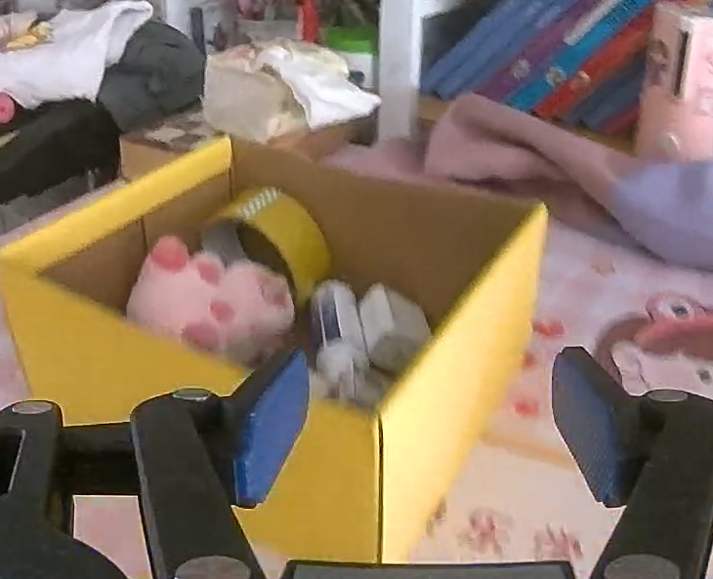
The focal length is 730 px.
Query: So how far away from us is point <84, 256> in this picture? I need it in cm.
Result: roughly 41.2cm
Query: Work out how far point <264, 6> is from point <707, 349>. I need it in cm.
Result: roughly 77.6cm
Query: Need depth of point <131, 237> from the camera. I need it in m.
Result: roughly 0.445m
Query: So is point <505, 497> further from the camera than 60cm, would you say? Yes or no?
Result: no
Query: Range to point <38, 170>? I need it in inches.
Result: roughly 30.3in
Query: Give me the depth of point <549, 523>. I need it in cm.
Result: roughly 35.9cm
